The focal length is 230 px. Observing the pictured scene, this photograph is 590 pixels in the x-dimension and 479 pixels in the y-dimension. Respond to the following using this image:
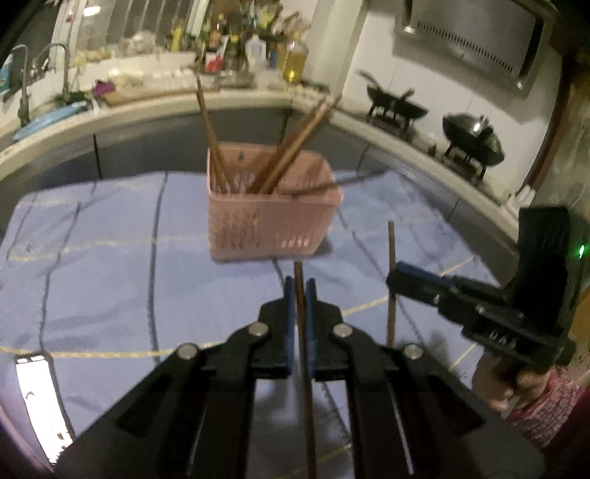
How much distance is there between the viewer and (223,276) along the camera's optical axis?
0.867ft

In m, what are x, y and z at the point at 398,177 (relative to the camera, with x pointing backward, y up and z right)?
(-0.664, 0.179, 0.317)

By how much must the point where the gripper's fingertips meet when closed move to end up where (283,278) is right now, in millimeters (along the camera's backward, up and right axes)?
(-160, -24, -19)

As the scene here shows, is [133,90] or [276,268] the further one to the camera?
[133,90]

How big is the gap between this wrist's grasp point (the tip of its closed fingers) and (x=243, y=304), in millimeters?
140

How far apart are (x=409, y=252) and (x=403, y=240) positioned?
1.35 inches

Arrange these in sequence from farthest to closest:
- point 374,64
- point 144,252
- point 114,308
point 374,64 > point 144,252 > point 114,308

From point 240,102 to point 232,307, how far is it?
680 millimetres

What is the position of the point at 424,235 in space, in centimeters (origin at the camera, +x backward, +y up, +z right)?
(-47.1, -0.6, 29.2)

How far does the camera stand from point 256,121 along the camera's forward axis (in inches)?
30.22

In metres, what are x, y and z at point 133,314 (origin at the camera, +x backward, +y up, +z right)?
(-0.184, -0.087, -0.177)

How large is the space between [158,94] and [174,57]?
1.763 feet

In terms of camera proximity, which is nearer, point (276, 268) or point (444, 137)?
point (276, 268)

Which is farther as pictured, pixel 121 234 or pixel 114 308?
pixel 121 234

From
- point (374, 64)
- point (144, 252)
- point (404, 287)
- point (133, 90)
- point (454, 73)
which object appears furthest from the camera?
point (374, 64)

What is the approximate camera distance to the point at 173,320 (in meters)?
0.200

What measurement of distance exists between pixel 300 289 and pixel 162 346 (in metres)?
0.172

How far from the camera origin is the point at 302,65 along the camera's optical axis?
92.7cm

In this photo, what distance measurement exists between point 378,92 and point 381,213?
0.600m

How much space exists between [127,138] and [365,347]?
651 mm

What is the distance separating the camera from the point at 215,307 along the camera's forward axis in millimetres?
231

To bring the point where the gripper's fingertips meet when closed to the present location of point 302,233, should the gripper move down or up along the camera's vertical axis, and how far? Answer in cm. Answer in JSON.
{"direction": "up", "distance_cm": 3.5}

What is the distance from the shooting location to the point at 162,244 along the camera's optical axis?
0.264m

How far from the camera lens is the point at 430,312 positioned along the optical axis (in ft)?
1.015

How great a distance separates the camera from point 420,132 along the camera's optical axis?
1010mm

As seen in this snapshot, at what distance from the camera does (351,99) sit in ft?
3.847

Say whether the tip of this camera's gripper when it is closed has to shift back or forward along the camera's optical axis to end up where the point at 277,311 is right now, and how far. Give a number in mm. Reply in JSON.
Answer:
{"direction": "back", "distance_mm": 43}
